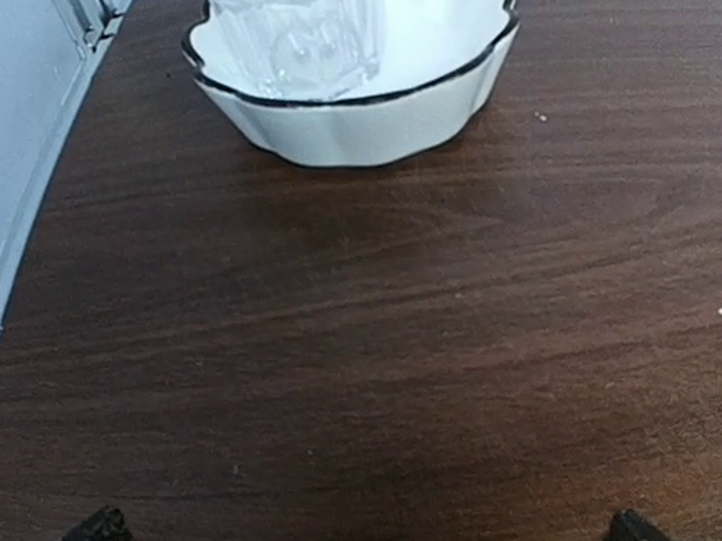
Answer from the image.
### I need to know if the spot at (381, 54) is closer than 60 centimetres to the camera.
Yes.

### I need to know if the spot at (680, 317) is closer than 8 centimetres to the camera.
No.

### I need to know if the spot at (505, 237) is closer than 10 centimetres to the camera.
No.

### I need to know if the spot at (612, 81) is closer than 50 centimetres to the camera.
Yes.

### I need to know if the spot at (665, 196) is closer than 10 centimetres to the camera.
No.

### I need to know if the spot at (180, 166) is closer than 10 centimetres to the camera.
No.

